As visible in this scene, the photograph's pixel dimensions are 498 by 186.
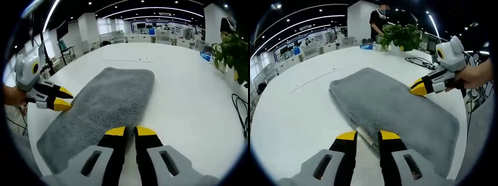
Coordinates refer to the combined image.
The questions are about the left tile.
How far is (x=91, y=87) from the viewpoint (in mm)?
204

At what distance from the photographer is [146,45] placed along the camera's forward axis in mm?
667

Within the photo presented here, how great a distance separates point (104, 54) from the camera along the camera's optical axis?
1.838 ft

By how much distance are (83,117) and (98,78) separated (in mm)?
137

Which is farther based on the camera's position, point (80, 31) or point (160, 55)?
point (80, 31)

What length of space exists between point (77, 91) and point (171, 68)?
354mm

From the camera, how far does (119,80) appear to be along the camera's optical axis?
0.22m

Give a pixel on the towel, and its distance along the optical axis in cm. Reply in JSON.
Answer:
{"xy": [106, 102], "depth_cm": 16.3}

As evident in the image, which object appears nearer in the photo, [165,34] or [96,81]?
[96,81]

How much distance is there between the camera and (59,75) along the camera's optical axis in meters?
0.42

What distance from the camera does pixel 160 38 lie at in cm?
199.0

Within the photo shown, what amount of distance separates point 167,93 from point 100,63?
36.6 centimetres

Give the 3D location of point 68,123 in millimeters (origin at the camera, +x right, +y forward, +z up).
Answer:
(-127, 129, -70)

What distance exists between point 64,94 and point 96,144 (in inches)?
6.39

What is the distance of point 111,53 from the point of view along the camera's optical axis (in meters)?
0.55

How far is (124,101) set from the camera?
0.16 metres

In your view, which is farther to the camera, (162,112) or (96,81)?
(96,81)

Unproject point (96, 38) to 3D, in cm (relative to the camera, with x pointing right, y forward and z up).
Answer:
(-175.9, 362.0, 281.9)
